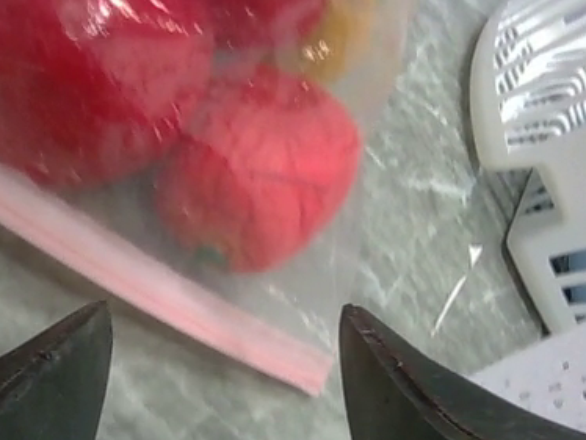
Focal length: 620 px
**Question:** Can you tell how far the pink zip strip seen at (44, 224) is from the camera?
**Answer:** It's 179 millimeters away.

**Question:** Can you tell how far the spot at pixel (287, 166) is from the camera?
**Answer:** It's 189 millimeters away.

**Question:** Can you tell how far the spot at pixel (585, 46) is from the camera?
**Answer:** It's 385 millimeters away.

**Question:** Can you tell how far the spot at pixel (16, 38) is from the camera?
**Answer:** It's 139 millimeters away.

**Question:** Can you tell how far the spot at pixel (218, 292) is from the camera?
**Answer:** It's 227 millimeters away.

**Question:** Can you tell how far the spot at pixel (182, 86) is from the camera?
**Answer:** It's 165 millimeters away.

